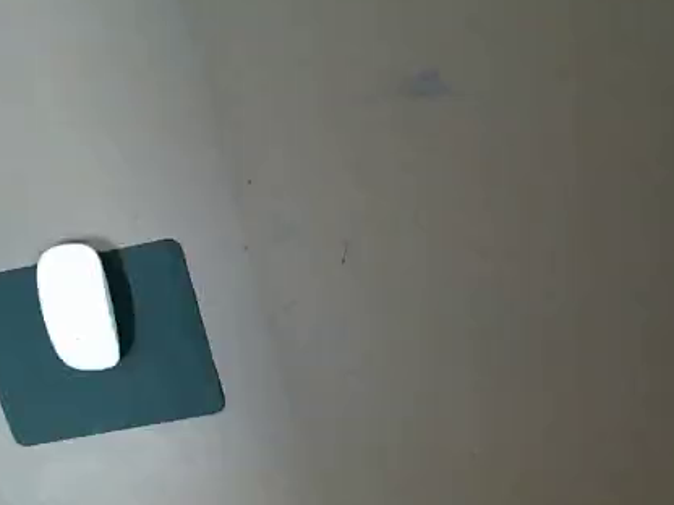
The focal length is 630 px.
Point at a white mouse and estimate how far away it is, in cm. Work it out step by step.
Location: (75, 303)
Edge pixels: (62, 244), (90, 369)
Apparent size = √((90 - 62)² + (369 - 244)²) = 128 px
Real size ≈ 11.0 cm
Distance from the camera = focal length · real size / apparent size = 630 · 11.0 / 128 = 54.1 cm
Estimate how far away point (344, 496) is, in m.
0.605
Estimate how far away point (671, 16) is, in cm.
48.9
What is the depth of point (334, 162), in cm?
52.3
